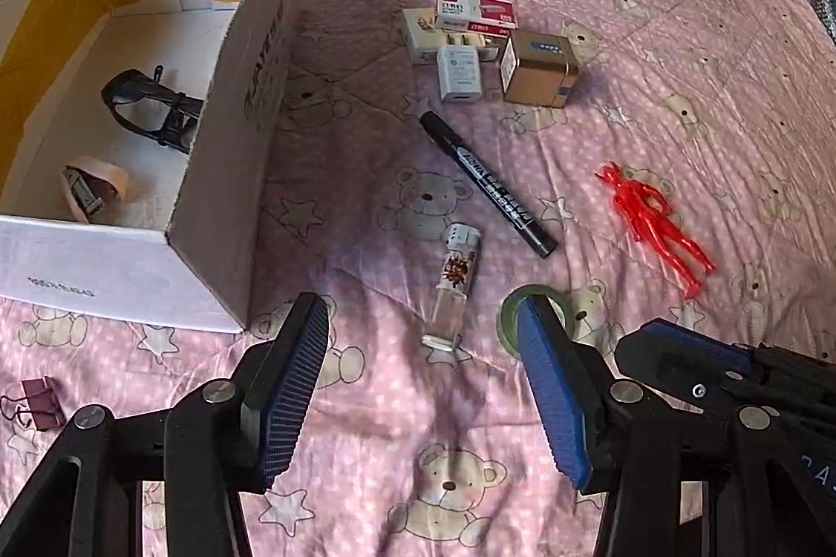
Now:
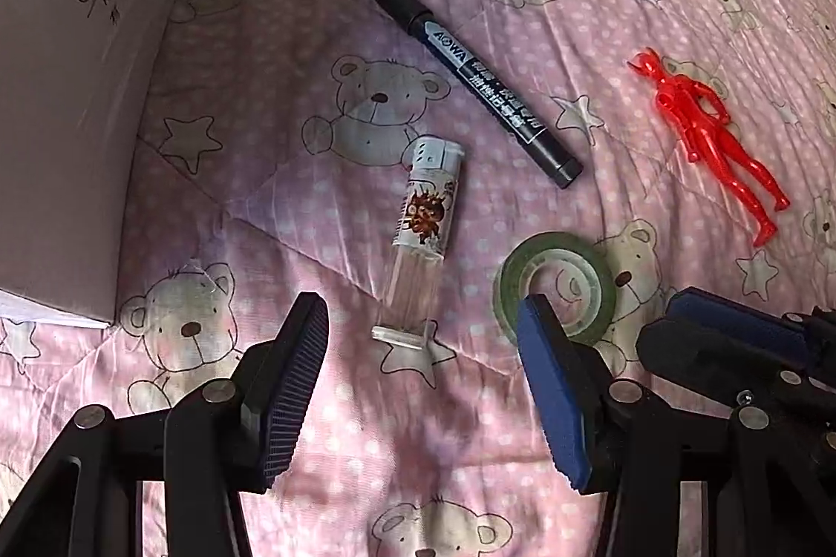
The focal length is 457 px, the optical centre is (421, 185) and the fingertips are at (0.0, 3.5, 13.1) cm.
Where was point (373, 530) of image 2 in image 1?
[418, 461]
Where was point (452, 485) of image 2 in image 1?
[467, 439]
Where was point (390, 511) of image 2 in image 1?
[430, 447]
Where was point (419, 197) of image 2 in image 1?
[453, 260]
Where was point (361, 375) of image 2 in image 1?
[415, 362]
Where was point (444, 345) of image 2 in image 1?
[464, 351]
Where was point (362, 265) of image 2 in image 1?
[416, 299]
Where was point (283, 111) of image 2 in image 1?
[365, 202]
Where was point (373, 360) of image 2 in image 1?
[422, 354]
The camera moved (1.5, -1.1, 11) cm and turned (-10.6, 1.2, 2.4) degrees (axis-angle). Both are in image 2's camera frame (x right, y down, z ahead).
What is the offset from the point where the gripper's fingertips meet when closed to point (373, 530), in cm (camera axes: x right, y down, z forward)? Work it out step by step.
Same point in image 1: (418, 461)
Lens distortion: too large to triangulate
Estimated depth ≈ 11.9 cm
Right of the camera ≈ -1.6 cm
Down from the camera ≈ 11.4 cm
Offset = (right, down, depth) - fingertips = (-1.6, 11.4, 11.9) - (0.0, 3.5, 13.1) = (-1.6, 7.9, -1.2) cm
Between the fingers? no
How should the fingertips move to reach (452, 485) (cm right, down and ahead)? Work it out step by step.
Same point in image 1: (467, 439)
Lens distortion: noticeable, but triangulation still works here
With the camera's turn undone = (467, 439) rotated by (10.6, -1.2, -2.4) degrees = (462, 336)
Parallax in y = 336 - 485 = -149 px
Pixels from centre = 336 - 185 = 151 px
Depth = (focal length * move down - pixels from centre * move ahead) / parallax = (457 * (-1.1) - 151 * 11) / (-149) = (-502.7 - 1661) / (-149) = -2163.7 / (-149) = 14.5 cm
Right of the camera ≈ 1.2 cm
Down from the camera ≈ 11.3 cm
Offset = (right, down, depth) - fingertips = (1.2, 11.3, 14.5) - (0.0, 3.5, 13.1) = (1.2, 7.8, 1.4) cm
Between the fingers? no
